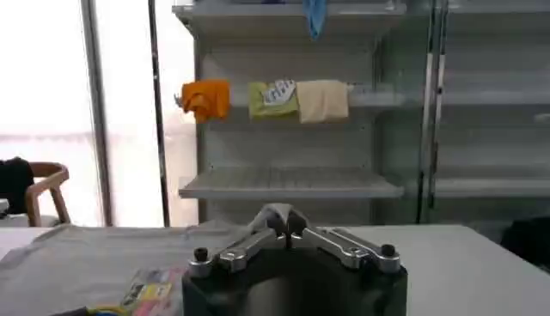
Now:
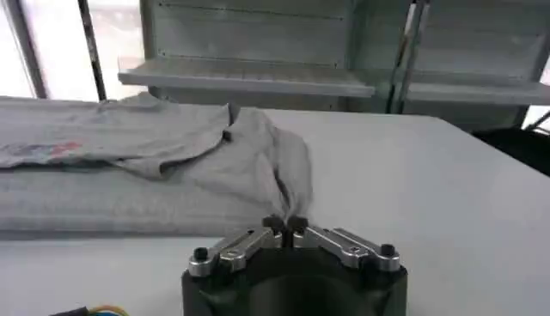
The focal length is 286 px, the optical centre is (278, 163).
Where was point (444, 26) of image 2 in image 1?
[459, 125]
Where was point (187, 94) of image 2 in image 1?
[232, 199]
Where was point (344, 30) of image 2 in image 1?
[367, 136]
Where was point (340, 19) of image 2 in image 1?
[363, 128]
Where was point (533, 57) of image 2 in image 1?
out of view
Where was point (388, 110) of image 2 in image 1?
[419, 208]
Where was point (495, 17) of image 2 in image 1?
[505, 114]
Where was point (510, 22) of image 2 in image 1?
[522, 117]
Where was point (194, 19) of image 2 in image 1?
[239, 138]
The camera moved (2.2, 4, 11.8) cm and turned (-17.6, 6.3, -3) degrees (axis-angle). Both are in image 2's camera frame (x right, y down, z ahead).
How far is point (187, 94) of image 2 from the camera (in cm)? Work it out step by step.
Match in image 1: (232, 199)
Lens distortion: small
Corrected for the turn = (232, 199) rotated by (17.6, -6.3, 3) degrees = (199, 107)
Disparity in y = 107 − 94 = 13 px
Pixels from centre = 107 − 163 = -56 px
Depth = (focal length × move down − pixels from centre × move ahead) / disparity = (286 × 4 − (-56) × 11.8) / 13 = (1144 − (-660.8)) / 13 = 1804.8 / 13 = 138.8 cm
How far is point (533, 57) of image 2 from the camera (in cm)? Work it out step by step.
Match in image 1: out of view, so can't triangulate
Estimated depth ≈ 141.7 cm
